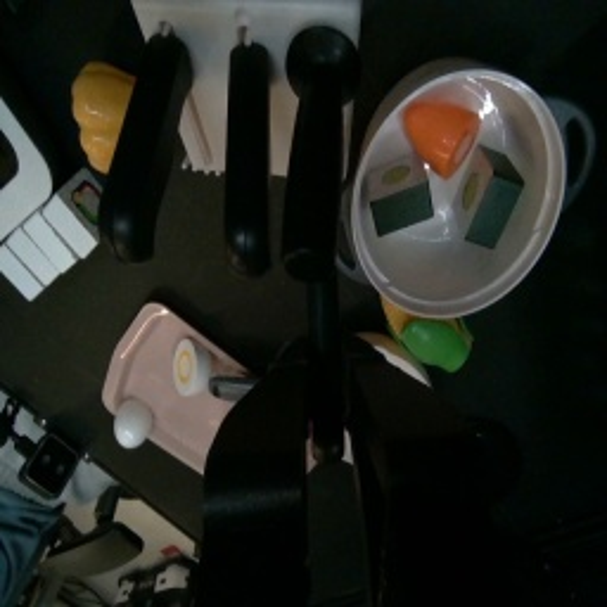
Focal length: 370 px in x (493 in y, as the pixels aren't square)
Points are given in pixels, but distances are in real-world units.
(1) How far is the point at column 544, row 518 to the point at column 24, row 499?
Solution: About 81.0 cm
(2) What's the additional depth of the point at column 24, row 499 compared with the point at column 356, row 366?
Solution: About 54.9 cm
(3) What's the z-distance of the point at column 544, row 518 from the camera?
Solution: About 42.9 cm
